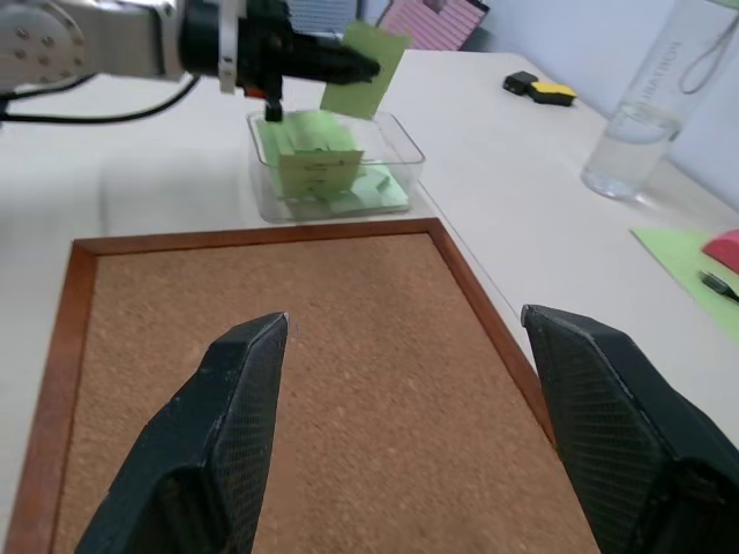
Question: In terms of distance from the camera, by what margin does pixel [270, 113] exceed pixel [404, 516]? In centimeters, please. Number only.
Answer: 12.0

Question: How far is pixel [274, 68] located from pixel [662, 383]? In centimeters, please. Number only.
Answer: 31.3

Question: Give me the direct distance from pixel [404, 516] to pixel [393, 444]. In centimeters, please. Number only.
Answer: 3.8

